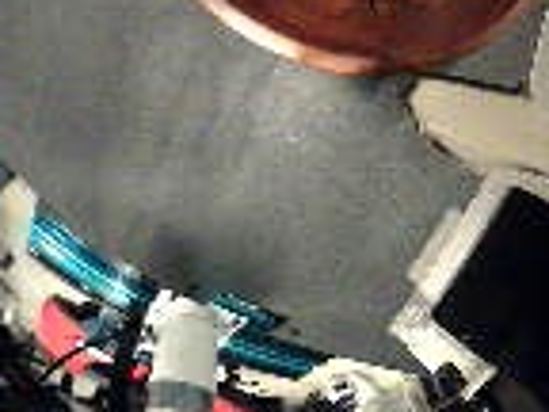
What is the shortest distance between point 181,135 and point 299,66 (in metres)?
0.106

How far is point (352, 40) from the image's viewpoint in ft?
0.371

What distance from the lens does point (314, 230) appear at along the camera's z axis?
26.9cm

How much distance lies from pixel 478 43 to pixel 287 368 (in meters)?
0.715

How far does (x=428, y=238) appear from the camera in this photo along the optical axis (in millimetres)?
265

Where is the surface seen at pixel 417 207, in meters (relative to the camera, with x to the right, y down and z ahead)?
(0.128, 0.004, 0.247)

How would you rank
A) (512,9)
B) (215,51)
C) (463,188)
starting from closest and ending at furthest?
(512,9) < (215,51) < (463,188)

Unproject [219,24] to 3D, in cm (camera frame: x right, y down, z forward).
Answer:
(-4.7, -12.1, 18.8)

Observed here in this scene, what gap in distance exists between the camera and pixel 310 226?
26.8cm

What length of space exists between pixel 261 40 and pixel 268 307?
0.282 metres

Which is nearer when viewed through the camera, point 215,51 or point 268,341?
point 215,51

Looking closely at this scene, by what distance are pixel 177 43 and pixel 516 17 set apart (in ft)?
0.704

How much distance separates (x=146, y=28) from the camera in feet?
0.638

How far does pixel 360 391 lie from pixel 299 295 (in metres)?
2.924

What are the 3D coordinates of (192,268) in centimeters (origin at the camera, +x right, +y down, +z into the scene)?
(-8.3, 6.2, 30.6)

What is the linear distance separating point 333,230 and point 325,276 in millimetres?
59

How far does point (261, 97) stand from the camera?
212 mm

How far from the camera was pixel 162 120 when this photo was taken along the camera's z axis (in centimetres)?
22.9

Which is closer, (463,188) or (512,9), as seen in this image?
(512,9)

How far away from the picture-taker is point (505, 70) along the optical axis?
169 mm

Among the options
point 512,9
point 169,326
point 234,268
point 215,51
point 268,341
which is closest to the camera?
point 512,9

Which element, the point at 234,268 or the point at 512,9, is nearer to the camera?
the point at 512,9

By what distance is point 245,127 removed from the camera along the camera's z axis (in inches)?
8.87
